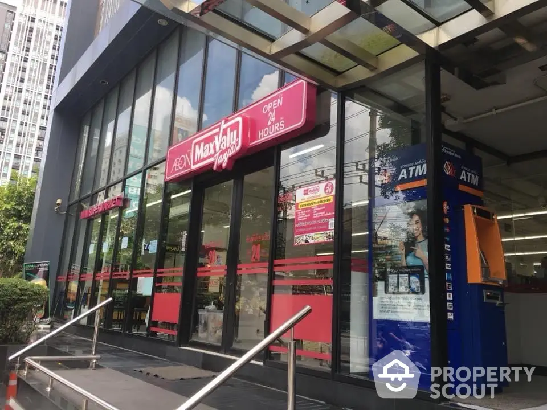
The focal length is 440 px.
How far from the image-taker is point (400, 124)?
4.32 metres

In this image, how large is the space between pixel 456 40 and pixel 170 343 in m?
5.78

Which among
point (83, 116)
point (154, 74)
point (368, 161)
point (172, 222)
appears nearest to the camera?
point (368, 161)

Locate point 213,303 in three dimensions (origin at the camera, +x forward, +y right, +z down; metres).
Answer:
(6.58, -0.89, 1.46)

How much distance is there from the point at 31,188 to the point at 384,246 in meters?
20.5

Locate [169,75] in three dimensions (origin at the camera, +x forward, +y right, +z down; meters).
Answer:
(9.13, -2.14, -2.66)

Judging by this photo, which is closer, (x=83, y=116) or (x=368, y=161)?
(x=368, y=161)

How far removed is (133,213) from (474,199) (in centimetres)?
696

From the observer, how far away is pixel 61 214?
13734 millimetres

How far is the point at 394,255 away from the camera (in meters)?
4.07

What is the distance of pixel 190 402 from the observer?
2336 mm

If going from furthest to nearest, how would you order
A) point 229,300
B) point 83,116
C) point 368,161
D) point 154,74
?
point 83,116
point 154,74
point 229,300
point 368,161

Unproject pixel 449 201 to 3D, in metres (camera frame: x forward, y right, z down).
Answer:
(4.05, 1.61, -0.03)

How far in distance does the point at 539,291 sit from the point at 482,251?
2.66 metres

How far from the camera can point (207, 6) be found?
11.4 ft

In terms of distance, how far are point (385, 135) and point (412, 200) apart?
2.68ft

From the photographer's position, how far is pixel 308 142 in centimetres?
536

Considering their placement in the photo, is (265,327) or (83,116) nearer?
(265,327)

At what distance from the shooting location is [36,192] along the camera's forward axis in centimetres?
1382

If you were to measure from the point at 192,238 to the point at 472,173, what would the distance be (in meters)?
4.44

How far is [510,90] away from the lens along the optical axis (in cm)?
484

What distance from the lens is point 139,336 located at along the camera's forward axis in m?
7.90

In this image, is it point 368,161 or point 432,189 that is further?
point 368,161
